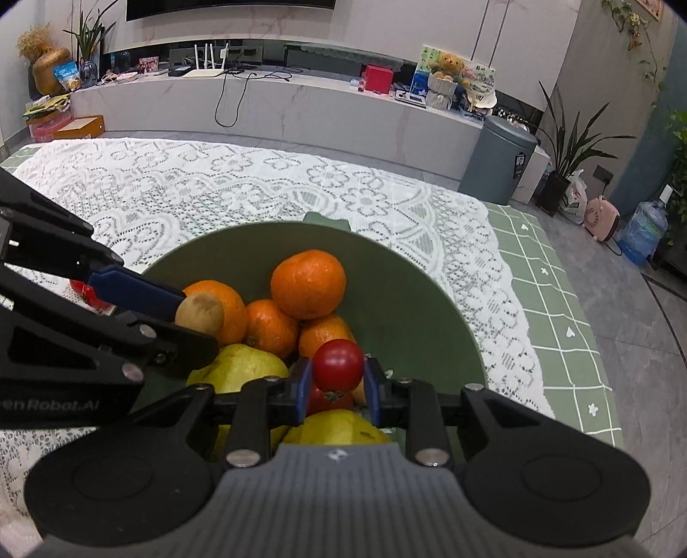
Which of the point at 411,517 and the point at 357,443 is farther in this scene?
the point at 357,443

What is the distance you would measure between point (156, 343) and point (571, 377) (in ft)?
1.127

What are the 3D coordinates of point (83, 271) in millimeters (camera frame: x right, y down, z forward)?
(-113, -8, 108)

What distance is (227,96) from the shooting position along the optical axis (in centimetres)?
128.0

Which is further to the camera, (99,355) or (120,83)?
(120,83)

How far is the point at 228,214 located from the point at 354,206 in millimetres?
149

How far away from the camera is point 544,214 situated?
1460mm

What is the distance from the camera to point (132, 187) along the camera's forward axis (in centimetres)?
35.0

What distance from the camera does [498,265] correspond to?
1.156 feet

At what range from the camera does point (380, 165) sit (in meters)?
1.413

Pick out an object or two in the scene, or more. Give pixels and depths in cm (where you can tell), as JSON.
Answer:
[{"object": "brown kiwi", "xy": [199, 313], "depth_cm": 14.2}, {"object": "green bowl", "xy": [408, 292], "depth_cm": 20.0}, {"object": "red fruit", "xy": [89, 294]}, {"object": "small red tomato", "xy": [337, 365], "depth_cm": 14.8}, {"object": "green checked cloth", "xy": [558, 322], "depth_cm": 30.5}]

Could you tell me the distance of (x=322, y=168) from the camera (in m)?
0.438

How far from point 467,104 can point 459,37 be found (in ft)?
1.217

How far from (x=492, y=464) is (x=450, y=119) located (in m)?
1.524

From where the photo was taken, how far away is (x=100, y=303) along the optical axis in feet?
0.697

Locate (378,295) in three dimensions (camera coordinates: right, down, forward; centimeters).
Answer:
(2.6, 0.3, 21.4)

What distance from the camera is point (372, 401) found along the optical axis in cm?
10.8

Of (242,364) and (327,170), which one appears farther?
(327,170)
